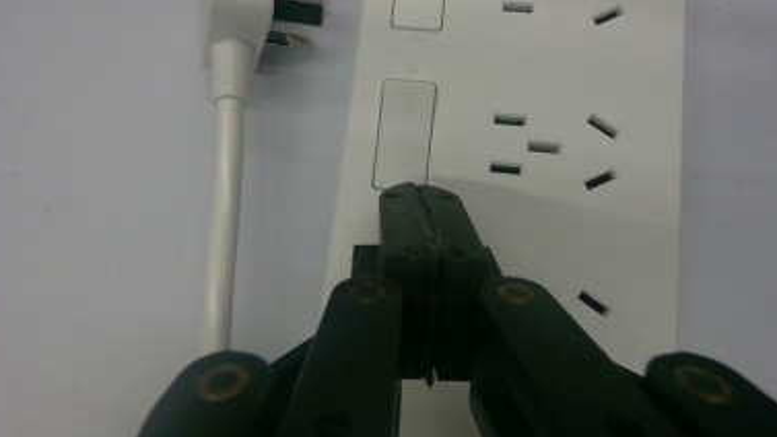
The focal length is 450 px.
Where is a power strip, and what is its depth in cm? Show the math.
Pixel: (514, 108)
Opposite edges: (347, 150), (678, 160)
Size in pixels = √((678 − 347)² + (160 − 150)²) = 331 px
Actual size ≈ 8.3 cm
Distance = focal length × actual size / size in pixels = 450 × 8.3 / 331 = 11.3 cm
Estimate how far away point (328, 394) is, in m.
0.052
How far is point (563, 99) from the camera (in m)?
0.114
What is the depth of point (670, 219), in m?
0.108
